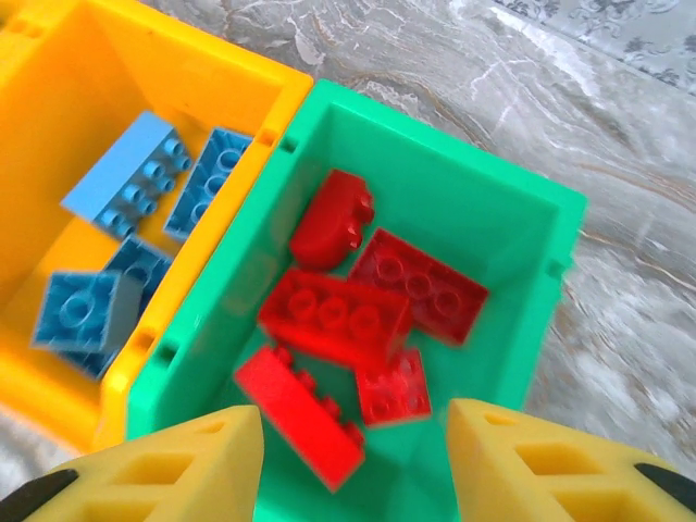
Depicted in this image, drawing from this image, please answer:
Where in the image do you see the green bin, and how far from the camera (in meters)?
[511, 233], 0.184 meters

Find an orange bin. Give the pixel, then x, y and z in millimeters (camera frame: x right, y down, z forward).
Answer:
(164,65), at (-88, -94, 201)

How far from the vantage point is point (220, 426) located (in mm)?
79

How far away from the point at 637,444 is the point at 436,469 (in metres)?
0.123

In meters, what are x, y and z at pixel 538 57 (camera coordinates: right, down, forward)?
(0.127, -0.137, 0.282)

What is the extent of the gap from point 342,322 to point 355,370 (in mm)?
28

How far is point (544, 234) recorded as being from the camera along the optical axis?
166mm

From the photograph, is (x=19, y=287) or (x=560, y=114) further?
(x=560, y=114)

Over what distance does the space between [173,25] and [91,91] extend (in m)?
0.061

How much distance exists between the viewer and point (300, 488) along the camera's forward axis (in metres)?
0.179

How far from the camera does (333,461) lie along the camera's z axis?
175 millimetres

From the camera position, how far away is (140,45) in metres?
0.195

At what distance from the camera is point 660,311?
0.769ft

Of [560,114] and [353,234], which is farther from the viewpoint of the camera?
[560,114]

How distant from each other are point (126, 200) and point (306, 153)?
0.104 meters

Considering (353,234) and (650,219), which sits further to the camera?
(650,219)

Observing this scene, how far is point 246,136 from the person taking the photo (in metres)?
0.224

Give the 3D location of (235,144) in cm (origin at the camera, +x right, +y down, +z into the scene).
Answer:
(-6.2, -6.4, 23.0)

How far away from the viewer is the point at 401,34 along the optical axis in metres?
0.283
